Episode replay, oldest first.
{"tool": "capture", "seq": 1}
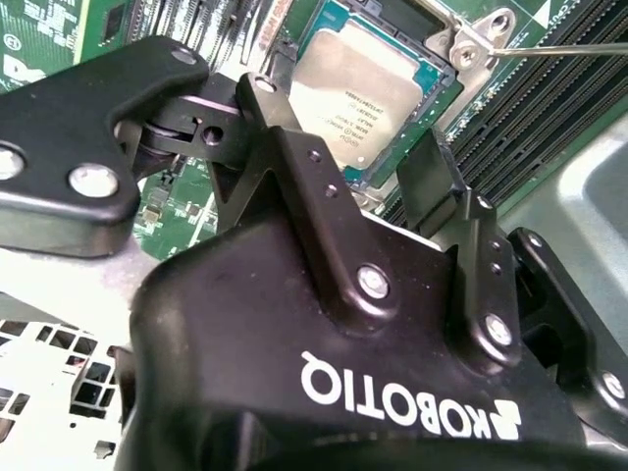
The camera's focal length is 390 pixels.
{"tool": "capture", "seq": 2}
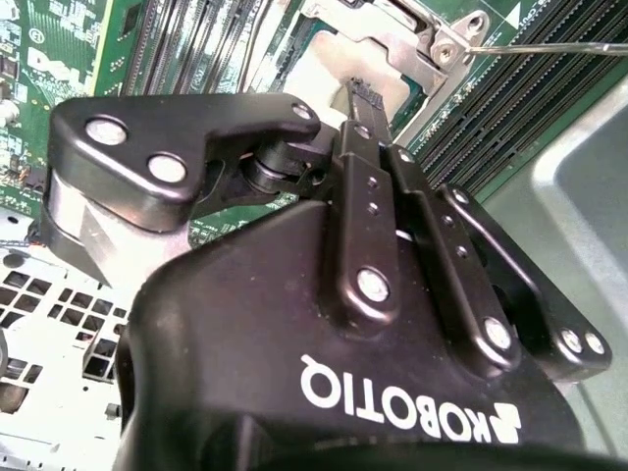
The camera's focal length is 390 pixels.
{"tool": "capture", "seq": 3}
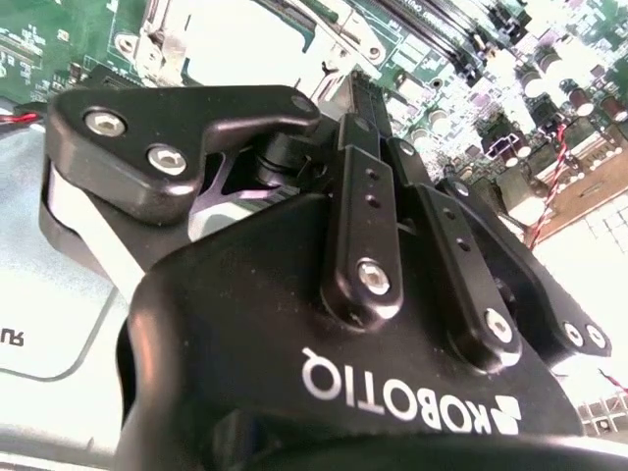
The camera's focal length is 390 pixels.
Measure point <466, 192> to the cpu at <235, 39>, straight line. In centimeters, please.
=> 11.2
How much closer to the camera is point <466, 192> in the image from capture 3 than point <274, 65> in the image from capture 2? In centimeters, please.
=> 3.5
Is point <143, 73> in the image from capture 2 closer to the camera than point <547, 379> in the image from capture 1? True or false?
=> false
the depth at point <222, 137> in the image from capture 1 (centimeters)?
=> 10.3
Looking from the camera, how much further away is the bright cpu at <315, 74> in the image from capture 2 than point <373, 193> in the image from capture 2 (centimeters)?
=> 5.9
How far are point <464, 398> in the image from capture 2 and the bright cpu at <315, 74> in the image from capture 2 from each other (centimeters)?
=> 12.1
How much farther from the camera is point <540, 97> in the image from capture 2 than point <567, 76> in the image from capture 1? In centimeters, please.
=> 2.2
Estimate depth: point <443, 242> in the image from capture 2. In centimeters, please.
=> 8.2
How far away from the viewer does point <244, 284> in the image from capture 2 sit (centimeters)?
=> 6.0
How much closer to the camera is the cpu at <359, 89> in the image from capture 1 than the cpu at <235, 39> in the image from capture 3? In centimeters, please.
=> 2.6
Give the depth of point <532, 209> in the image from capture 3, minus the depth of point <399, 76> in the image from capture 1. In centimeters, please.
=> 6.1
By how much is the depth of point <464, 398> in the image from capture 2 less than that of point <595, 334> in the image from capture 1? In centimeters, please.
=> 2.5
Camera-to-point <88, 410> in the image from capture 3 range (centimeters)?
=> 14.8
